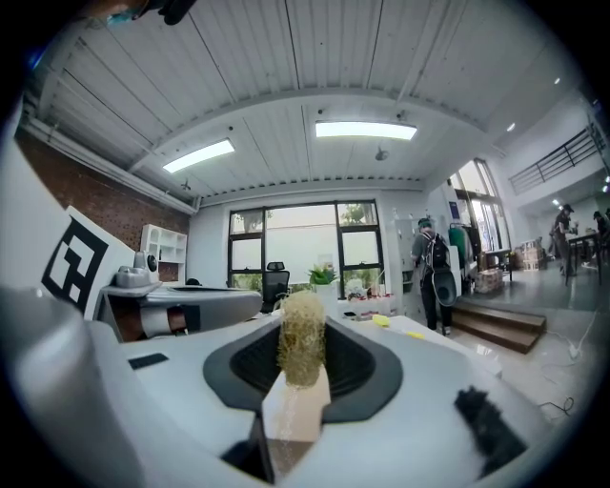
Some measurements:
If I drew a straight line from the spot at (241, 158) to the spot at (207, 180), how long would it be?
A: 0.4 metres
B: 1.1 metres
C: 0.6 metres
B

Taking the spot at (348, 159) as the closer one, how much farther is the spot at (232, 282)?
A: 1.9 metres
B: 0.9 metres
B

For this image, determine the depth of the ceiling lights located at (365, 130).
A: 5.1 metres
B: 2.6 metres
C: 0.6 metres
D: 1.3 metres
D

